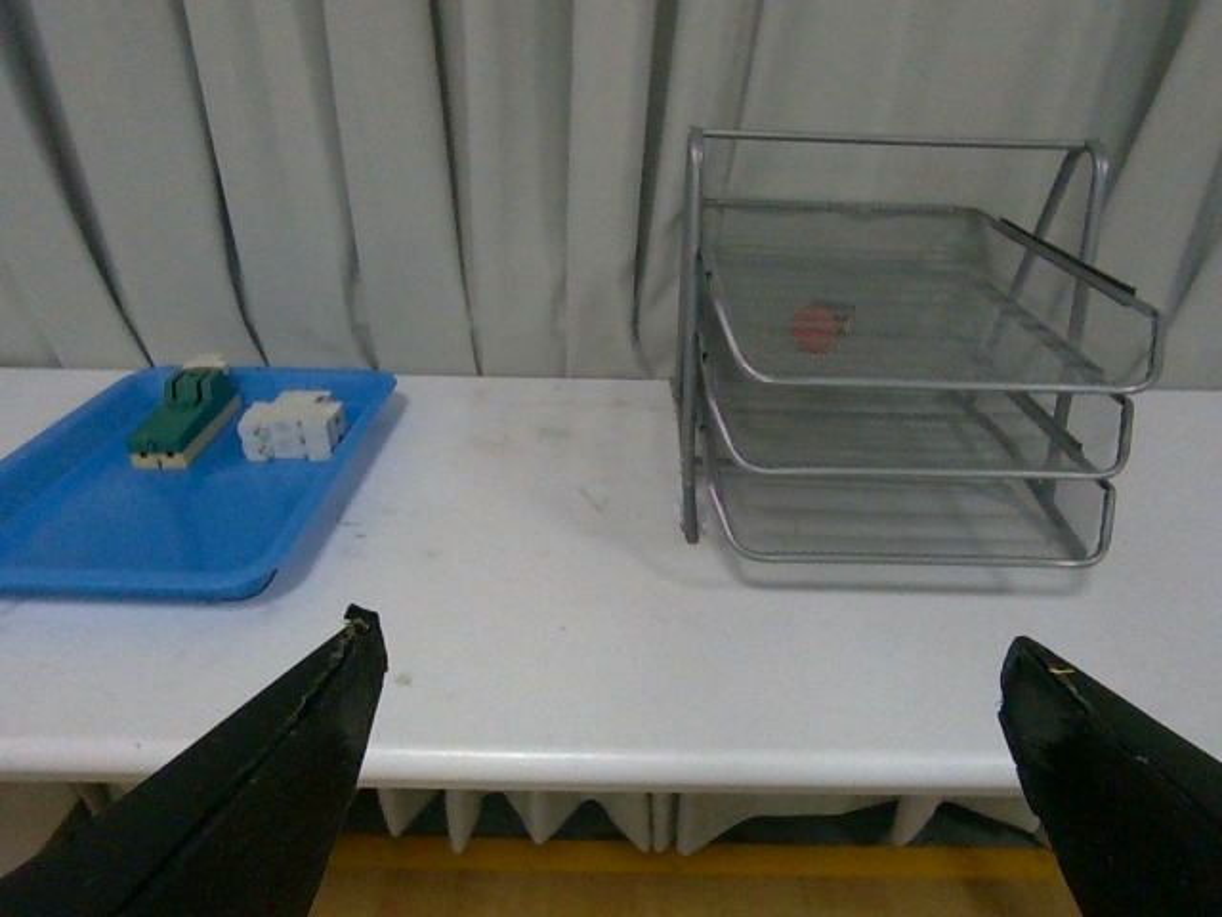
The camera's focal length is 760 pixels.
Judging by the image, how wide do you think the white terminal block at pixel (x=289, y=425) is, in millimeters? Best guess: 84 mm.
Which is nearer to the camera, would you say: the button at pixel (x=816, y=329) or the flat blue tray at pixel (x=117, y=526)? It's the flat blue tray.
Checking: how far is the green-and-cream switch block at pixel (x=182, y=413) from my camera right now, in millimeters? Somewhere near 640 mm.
